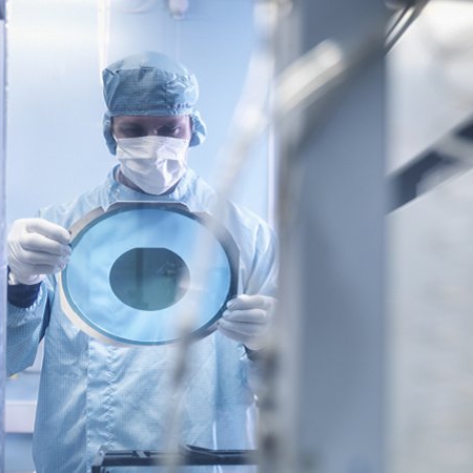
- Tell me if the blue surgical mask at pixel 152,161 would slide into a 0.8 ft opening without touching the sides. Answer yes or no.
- Yes.
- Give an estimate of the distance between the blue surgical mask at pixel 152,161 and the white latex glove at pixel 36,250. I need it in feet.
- 1.0 ft.
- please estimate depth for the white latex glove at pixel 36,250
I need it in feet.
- 6.8 ft.
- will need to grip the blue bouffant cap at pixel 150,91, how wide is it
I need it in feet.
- 0.7 ft.
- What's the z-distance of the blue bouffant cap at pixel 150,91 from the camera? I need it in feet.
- 6.8 ft.
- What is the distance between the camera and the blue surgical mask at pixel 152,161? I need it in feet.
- 6.9 ft.
